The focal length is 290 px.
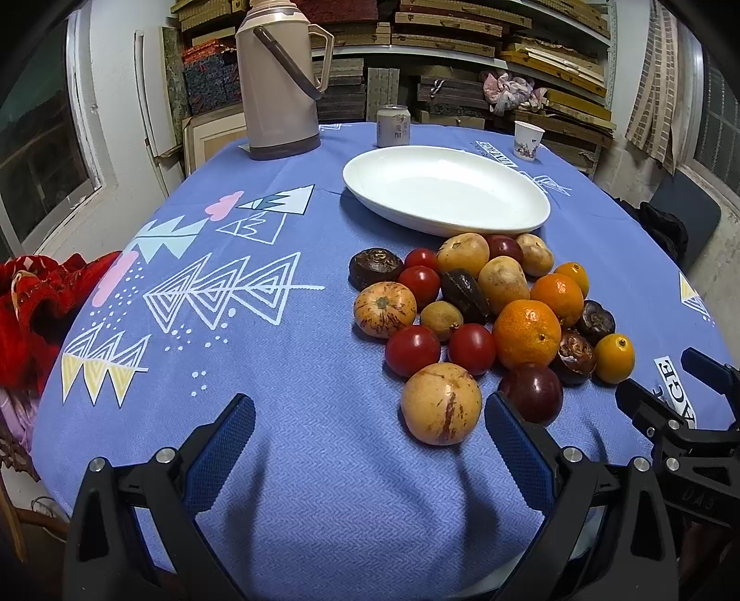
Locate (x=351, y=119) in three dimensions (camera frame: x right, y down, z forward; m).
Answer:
(-0.105, -1.038, 1.257)

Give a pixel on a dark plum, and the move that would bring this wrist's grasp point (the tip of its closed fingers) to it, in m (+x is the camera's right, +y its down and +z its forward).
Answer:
[532, 392], offset (0.084, 0.005, -0.004)

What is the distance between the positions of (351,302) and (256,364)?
0.085 metres

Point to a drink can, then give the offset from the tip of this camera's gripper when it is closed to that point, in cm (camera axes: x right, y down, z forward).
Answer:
[393,126], offset (4.2, -38.6, 31.5)

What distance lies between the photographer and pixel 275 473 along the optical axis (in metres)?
0.131

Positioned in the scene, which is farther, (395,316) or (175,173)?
(175,173)

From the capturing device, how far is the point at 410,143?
52.6 cm

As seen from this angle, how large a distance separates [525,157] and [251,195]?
577 mm

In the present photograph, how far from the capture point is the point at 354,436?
0.148 meters

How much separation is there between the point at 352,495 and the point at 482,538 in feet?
0.238

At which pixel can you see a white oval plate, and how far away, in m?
(447, 190), 0.347 m

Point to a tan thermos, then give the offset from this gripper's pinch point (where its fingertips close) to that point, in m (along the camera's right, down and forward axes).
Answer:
[278, 79], offset (-0.171, -0.467, 0.236)

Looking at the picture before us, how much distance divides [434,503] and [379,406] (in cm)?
6.5

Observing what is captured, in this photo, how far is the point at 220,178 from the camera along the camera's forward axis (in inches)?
16.87

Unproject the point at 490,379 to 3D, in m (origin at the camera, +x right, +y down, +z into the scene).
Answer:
(0.077, 0.042, 0.170)

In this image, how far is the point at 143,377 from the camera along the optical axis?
168 mm

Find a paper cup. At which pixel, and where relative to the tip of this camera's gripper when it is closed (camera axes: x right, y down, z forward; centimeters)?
(527,140), offset (34.8, -42.2, 34.3)

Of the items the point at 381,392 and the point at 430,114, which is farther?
the point at 430,114

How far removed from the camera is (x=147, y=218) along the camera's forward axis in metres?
1.062

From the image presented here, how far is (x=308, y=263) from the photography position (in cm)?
25.0

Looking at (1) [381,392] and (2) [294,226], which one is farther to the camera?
(2) [294,226]

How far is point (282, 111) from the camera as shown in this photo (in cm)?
42.2
